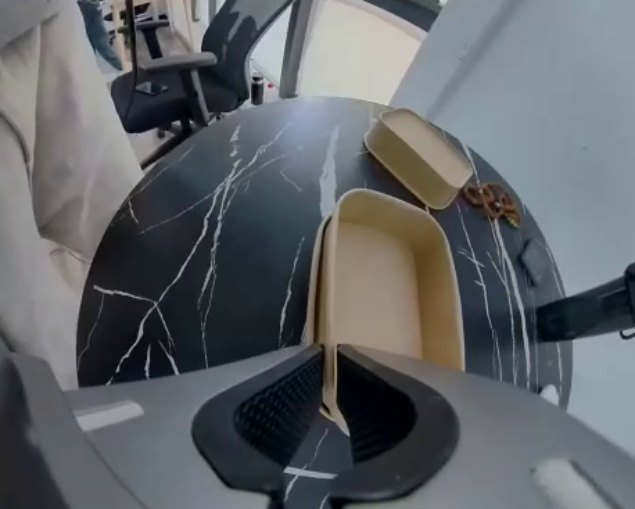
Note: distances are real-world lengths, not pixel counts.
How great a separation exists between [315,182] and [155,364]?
246 mm

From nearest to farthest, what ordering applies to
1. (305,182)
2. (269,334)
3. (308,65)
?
(269,334)
(305,182)
(308,65)

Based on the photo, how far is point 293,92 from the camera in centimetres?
124.4

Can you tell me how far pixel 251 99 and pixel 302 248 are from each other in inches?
56.23

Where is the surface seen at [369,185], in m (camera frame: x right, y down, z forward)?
(0.069, -0.092, 0.263)

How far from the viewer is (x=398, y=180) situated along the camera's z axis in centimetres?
27.9

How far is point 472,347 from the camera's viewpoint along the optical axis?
0.680ft

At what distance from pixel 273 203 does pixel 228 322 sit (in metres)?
0.13

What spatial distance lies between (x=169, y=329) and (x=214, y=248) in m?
0.08

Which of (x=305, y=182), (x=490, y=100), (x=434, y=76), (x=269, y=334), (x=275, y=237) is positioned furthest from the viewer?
(x=434, y=76)

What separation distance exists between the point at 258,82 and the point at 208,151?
1.27m

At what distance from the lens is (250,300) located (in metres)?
0.18

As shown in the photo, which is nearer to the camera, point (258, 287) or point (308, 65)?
point (258, 287)

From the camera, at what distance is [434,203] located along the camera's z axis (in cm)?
26.5

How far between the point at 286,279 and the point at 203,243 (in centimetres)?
8.8

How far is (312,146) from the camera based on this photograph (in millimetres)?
268

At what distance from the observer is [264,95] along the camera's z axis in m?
1.20

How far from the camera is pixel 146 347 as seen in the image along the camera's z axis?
14.4 centimetres

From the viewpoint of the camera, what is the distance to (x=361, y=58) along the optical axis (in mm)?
764

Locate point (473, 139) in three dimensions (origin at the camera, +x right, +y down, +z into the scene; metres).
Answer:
(0.386, -0.284, 0.397)

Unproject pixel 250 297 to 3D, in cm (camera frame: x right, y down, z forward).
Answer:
(-6.0, 3.8, 18.1)

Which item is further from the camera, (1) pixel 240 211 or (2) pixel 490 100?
(2) pixel 490 100

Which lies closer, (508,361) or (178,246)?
(178,246)
